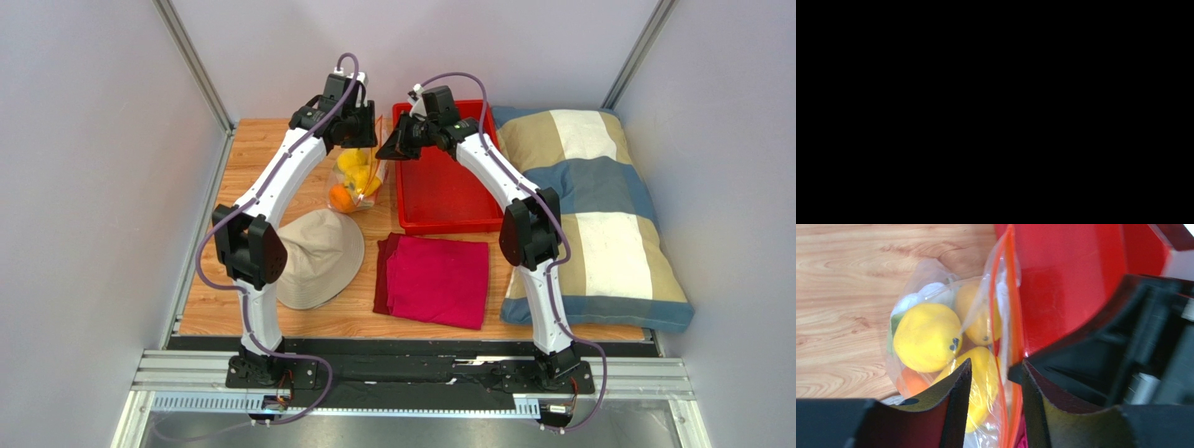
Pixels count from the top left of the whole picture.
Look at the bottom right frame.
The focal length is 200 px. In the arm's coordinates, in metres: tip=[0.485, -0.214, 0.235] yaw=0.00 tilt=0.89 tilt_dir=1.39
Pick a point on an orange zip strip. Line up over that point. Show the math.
Orange zip strip: pixel (1012, 294)
Going straight down, the gripper lands at: (988, 358)
Offset right in the image ≈ 0.018 m
Offset up in the image ≈ 0.057 m
Image right, in the arm's axes = (cos(yaw), sin(yaw)) = (cos(0.00), sin(0.00)) = (1.000, 0.000)
Image up, in the arm's axes = (-sin(yaw), cos(yaw)) = (0.000, 1.000)
Move = offset right · image right + offset up · image up = 0.018 · (1.000, 0.000) + 0.057 · (0.000, 1.000) = (0.018, 0.057) m
New position = tip + move = (0.485, -0.214) + (0.018, 0.057) = (0.503, -0.157) m
Length of the move = √(0.018² + 0.057²) = 0.060 m
Lined up already (within 0.02 m)? 0.060 ≥ 0.02, so no
